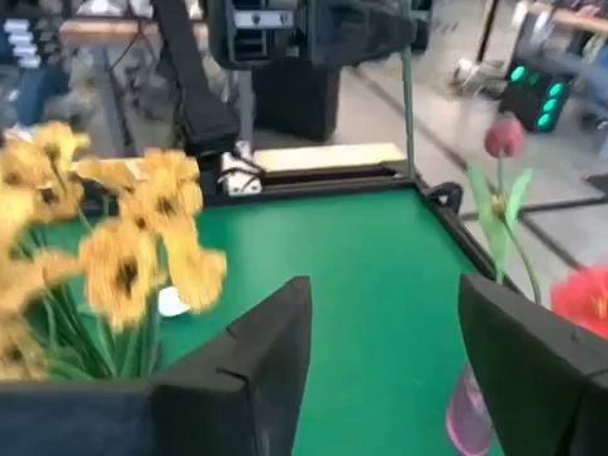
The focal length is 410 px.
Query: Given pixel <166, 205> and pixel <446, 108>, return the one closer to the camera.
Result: pixel <166, 205>
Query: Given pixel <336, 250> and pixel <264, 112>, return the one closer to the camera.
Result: pixel <336, 250>
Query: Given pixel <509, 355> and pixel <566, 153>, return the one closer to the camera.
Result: pixel <509, 355>
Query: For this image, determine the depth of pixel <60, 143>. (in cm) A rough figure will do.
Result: 19
